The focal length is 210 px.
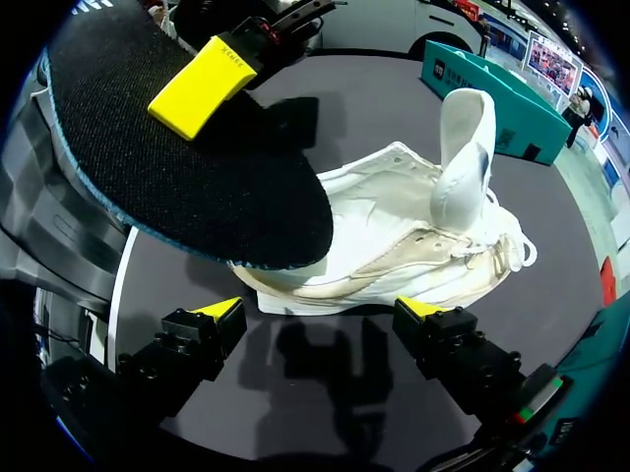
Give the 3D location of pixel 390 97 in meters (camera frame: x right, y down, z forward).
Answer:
(0.157, -0.286, 0.382)

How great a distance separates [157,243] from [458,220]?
13.40 inches

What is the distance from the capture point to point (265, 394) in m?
0.14

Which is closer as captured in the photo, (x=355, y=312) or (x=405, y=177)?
(x=405, y=177)

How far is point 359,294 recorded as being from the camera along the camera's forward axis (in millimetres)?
117

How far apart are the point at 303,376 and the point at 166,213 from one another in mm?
173

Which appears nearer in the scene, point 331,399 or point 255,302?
point 331,399

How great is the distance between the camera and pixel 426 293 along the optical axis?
13.1cm

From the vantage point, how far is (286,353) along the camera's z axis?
16.2 cm

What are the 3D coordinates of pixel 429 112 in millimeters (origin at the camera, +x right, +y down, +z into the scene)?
(231, -239, 347)

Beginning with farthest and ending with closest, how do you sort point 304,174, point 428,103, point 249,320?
point 428,103 > point 249,320 > point 304,174

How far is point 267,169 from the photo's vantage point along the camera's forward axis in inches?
3.53

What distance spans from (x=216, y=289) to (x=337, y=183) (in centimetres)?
16.8

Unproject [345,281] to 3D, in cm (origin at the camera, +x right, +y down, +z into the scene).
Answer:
(1.4, 3.0, 11.0)

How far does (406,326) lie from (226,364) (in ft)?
0.56

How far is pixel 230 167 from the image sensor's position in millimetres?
71

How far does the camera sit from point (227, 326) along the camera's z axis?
82mm

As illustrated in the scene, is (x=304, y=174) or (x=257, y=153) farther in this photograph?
(x=304, y=174)

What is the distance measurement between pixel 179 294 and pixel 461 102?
30.1 centimetres

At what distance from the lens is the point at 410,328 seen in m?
0.09

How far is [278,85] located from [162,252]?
1.627 ft

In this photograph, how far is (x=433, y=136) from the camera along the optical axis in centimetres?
30.2

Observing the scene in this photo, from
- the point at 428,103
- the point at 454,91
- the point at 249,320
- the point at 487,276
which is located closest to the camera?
the point at 454,91
